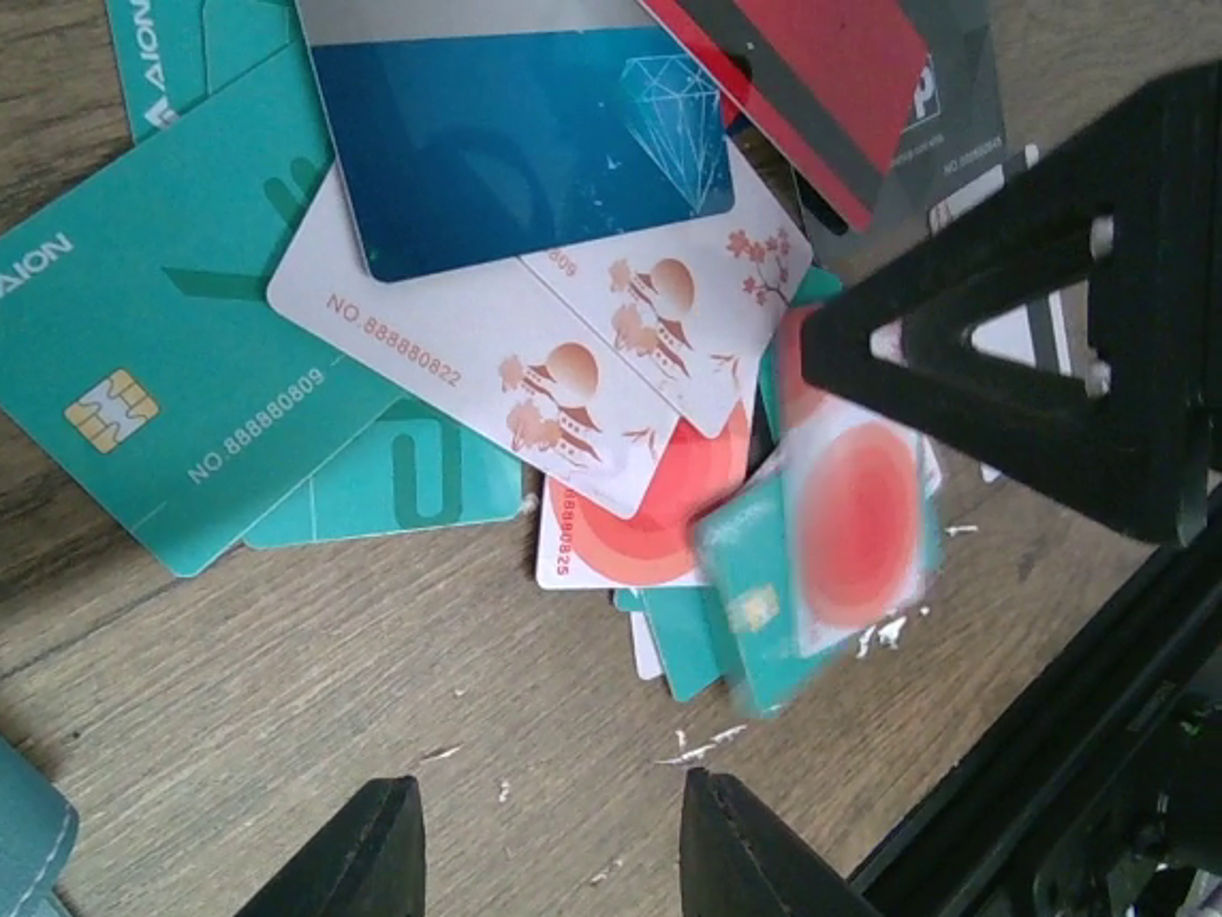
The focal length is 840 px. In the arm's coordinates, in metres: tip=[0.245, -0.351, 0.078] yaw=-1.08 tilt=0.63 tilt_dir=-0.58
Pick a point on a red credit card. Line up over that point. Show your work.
Red credit card: pixel (823, 73)
Going straight down, the gripper lands at: (348, 664)
Offset right in the picture ≈ 0.114 m
Offset up in the picture ≈ 0.119 m
Picture right, in the arm's axes = (cos(yaw), sin(yaw)) = (cos(-1.08), sin(-1.08)) = (0.471, -0.882)
Picture up, in the arm's axes = (-sin(yaw), cos(yaw)) = (0.882, 0.471)
Move = offset right × picture right + offset up × picture up = 0.114 × (0.471, -0.882) + 0.119 × (0.882, 0.471) = (0.159, -0.044) m
New position = tip + move = (0.245, -0.351) + (0.159, -0.044) = (0.404, -0.395) m
Distance to move = √(0.159² + (-0.044)²) = 0.165 m
Already lined up (within 0.02 m)? 0.165 ≥ 0.02, so no
